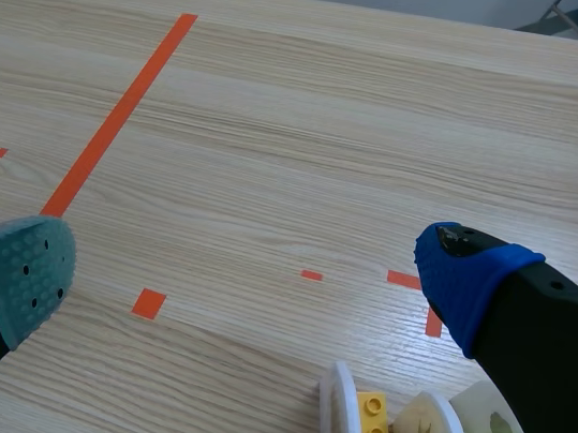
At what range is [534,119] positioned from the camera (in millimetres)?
386

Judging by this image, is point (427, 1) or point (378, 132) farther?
point (427, 1)

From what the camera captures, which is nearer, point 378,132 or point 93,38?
point 378,132

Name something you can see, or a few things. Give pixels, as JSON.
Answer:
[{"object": "rack", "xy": [341, 432]}]

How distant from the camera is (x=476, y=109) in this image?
394 mm

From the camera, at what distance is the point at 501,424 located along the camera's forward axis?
0.629 ft

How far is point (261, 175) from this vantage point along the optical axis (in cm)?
35.9

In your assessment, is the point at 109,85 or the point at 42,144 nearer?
the point at 42,144

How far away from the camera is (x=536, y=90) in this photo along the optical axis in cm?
40.5

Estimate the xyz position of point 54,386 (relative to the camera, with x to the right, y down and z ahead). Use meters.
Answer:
(-0.156, 0.113, 0.273)

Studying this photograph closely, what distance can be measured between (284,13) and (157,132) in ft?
0.688

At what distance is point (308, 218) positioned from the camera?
1.107 ft

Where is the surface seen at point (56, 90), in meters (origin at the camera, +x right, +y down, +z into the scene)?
(-0.233, -0.127, 0.416)

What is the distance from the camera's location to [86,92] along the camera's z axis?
413 mm

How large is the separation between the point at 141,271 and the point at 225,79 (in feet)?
0.697

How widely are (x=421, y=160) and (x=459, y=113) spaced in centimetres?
7.0

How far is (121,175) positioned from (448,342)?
0.292 m

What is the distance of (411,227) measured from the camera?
332mm
